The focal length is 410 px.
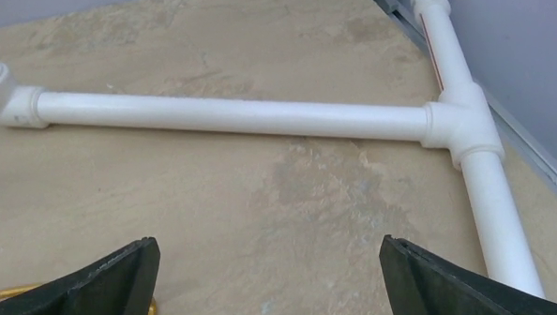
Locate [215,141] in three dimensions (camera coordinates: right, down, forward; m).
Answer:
(-0.050, -0.013, 0.321)

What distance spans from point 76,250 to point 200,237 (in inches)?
3.19

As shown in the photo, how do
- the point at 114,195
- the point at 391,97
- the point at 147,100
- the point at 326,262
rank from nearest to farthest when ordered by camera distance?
the point at 326,262
the point at 114,195
the point at 147,100
the point at 391,97

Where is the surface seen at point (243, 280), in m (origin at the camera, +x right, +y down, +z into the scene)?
(-0.022, 0.076, 0.248)

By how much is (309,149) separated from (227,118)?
0.07 metres

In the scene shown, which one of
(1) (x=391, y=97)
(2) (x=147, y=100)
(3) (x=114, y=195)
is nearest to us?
(3) (x=114, y=195)

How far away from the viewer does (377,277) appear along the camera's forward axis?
248mm

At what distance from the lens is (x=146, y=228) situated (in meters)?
0.27

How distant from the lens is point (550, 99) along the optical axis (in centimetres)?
33.7

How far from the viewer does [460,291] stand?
0.302 ft

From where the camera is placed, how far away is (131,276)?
12.1 cm

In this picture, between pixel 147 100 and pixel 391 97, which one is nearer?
pixel 147 100

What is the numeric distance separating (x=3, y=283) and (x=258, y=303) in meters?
0.16

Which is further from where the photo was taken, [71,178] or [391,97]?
[391,97]

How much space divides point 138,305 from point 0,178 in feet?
0.80

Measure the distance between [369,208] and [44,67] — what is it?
1.081 feet

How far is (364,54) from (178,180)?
21.3 cm

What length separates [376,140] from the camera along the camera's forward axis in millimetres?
319

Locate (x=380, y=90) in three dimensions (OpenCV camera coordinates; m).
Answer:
(0.089, -0.058, 0.357)

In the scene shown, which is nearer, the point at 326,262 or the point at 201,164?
the point at 326,262

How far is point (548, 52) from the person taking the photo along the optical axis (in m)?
0.33

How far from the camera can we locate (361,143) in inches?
12.46

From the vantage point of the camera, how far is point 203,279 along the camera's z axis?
249 mm
